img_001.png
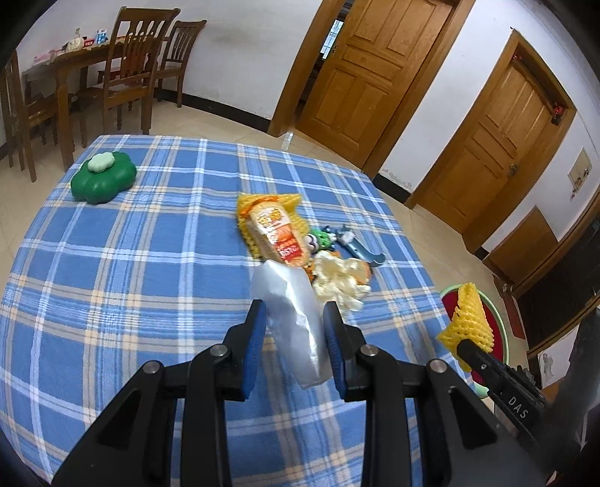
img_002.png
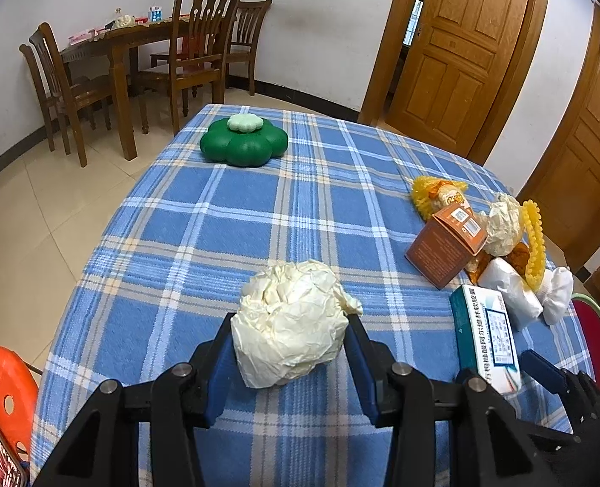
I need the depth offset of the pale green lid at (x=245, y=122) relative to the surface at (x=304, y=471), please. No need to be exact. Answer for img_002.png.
6 inches.
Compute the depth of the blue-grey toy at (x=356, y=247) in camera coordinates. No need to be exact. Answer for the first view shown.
11 inches.
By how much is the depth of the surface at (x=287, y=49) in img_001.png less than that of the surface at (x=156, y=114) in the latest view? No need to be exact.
14 inches.
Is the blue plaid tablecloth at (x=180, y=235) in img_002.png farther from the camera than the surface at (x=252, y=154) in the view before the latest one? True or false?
False.
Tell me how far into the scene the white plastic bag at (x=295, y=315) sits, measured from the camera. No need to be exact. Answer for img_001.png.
4 inches.
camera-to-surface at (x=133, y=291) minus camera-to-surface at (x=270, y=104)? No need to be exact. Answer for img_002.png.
-69 inches.
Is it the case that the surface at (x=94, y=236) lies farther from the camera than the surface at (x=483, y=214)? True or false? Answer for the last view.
True.
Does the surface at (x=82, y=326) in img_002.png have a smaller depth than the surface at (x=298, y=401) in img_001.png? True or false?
True.
